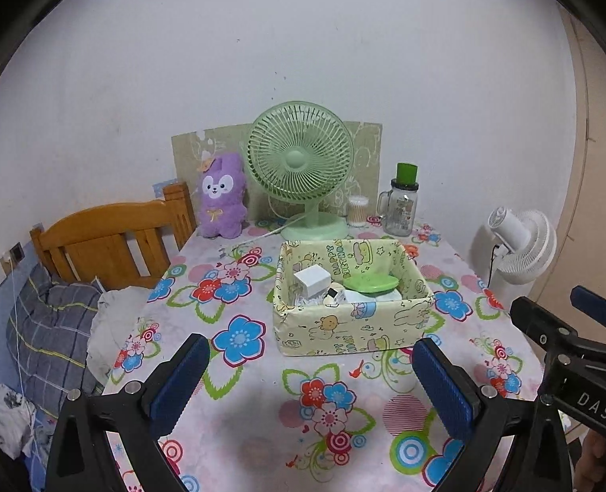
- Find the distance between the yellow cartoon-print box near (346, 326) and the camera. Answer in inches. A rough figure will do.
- 11in
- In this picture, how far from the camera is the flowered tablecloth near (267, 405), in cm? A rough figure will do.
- 25cm
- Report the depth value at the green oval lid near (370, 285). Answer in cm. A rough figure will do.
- 33cm
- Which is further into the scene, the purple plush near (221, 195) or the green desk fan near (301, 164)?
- the purple plush
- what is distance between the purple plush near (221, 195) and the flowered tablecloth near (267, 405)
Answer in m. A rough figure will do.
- 0.50m
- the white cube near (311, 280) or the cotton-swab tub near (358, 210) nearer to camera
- the white cube
